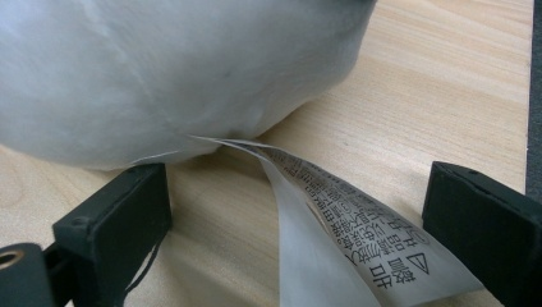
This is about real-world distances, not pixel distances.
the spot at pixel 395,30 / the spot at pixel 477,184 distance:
10.8 centimetres
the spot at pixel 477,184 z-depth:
6.8 centimetres
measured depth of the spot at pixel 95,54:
5.1 centimetres
